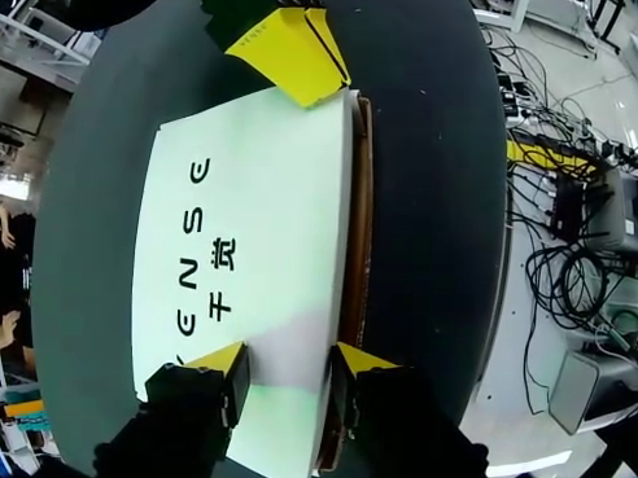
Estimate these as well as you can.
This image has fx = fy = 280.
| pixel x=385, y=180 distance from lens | 6 in |
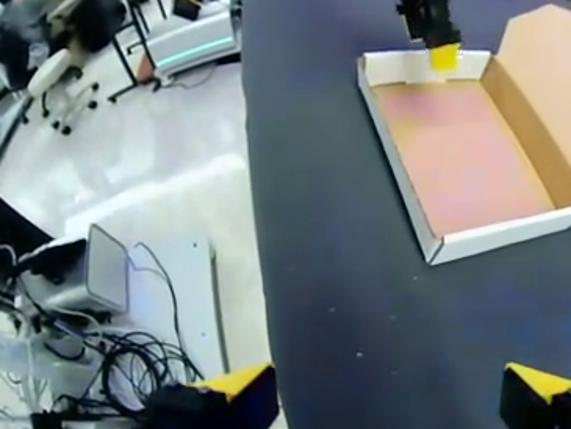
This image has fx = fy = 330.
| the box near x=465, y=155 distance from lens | 10 in |
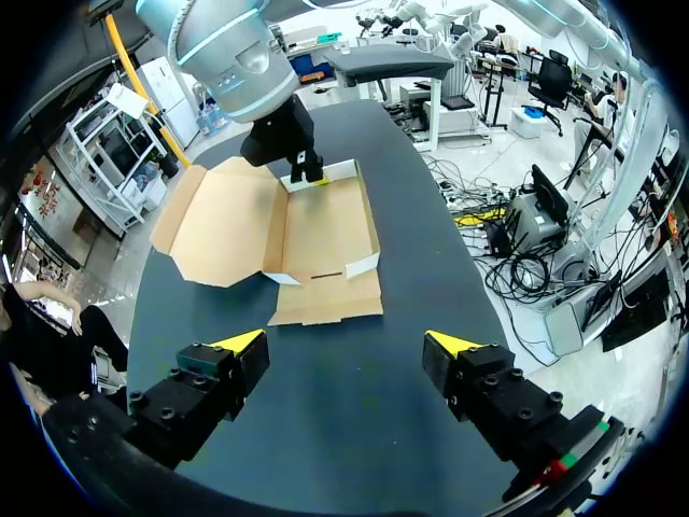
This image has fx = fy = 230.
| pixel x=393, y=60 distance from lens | 38 in |
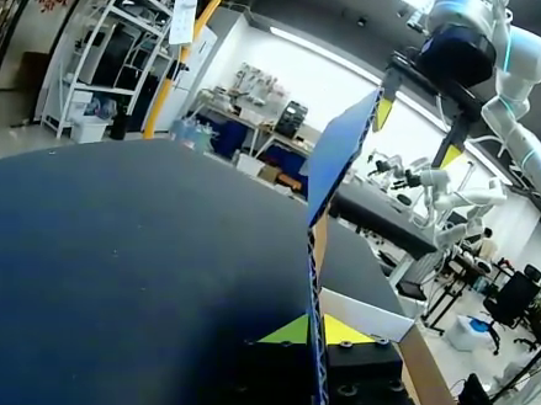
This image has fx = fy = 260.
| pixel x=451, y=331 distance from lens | 71 in |
